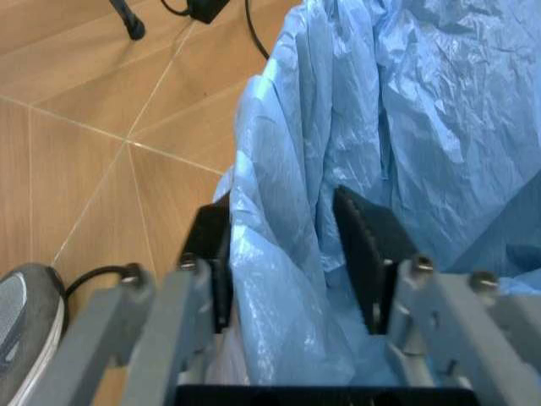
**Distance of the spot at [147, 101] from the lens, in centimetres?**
44.9 centimetres

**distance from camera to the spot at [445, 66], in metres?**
0.148 metres

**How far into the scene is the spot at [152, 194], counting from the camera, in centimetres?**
37.9 centimetres

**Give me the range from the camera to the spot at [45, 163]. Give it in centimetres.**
41.1 centimetres

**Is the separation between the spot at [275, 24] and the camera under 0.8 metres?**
yes

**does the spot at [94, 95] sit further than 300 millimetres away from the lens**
yes

